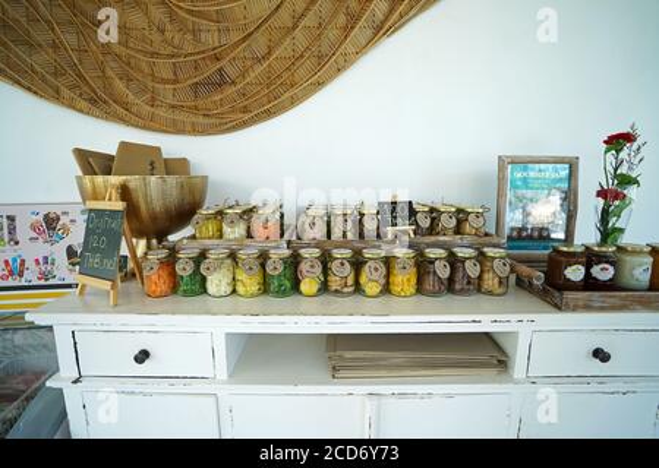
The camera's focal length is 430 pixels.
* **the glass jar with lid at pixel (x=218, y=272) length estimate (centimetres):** 10.6
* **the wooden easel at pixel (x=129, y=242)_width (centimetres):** 14.0
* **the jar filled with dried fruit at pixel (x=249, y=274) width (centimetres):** 5.9
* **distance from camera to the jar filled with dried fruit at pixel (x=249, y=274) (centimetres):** 96.5
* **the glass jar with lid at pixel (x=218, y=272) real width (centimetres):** 7.0
